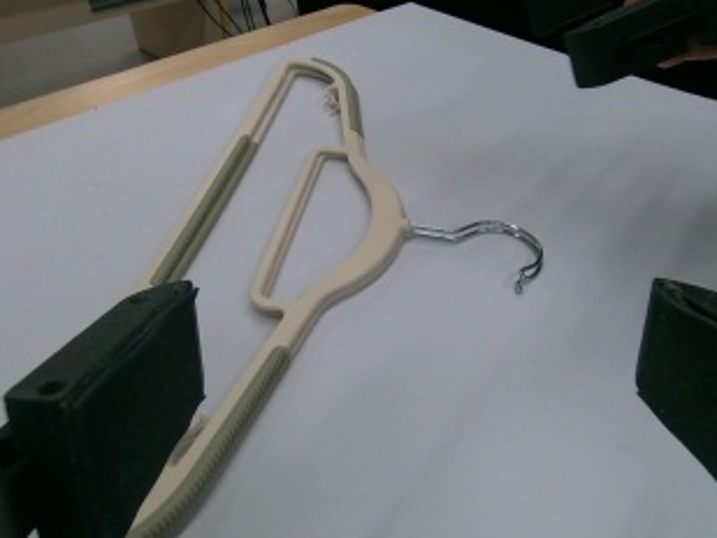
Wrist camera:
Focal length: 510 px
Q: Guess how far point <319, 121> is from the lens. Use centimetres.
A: 39.9 centimetres
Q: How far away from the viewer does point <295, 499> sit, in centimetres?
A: 19.1 centimetres
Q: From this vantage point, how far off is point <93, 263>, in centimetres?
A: 27.8 centimetres
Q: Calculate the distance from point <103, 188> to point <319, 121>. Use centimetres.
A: 16.5 centimetres
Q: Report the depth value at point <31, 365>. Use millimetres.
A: 230 millimetres
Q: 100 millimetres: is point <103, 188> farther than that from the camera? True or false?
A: True
